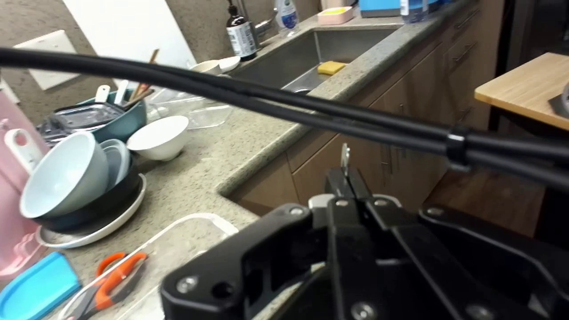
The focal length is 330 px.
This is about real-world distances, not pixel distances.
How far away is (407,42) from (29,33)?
98.7cm

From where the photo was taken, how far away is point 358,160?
3.020ft

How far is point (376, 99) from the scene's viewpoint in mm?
907

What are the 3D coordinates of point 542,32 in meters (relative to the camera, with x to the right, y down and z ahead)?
(1.019, -0.511, 1.302)

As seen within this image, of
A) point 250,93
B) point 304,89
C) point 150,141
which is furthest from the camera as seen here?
point 304,89

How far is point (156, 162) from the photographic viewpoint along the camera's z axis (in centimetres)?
68.6

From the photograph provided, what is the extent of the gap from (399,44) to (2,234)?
96.4 cm

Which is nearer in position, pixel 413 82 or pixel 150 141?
pixel 150 141

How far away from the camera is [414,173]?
1.26m

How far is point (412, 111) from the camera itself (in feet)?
3.60

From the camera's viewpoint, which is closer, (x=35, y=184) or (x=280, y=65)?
(x=35, y=184)

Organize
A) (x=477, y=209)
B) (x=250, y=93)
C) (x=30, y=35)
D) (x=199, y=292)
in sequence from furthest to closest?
(x=477, y=209) → (x=30, y=35) → (x=250, y=93) → (x=199, y=292)

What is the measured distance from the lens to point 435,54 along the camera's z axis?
111.2 cm

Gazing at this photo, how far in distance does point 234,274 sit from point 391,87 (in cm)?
95.2

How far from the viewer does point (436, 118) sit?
127.5 cm

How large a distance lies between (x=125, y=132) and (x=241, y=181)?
0.28 meters

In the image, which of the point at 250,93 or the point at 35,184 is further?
the point at 35,184

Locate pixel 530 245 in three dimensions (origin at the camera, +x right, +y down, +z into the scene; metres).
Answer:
(0.075, 0.026, 0.101)

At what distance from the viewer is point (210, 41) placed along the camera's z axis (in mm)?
1120

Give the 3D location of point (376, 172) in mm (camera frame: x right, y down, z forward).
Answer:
(280, 36, 1020)

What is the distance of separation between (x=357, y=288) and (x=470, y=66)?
1.58 metres

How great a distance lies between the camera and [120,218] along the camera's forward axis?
1.635ft

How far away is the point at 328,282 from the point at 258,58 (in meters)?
1.15
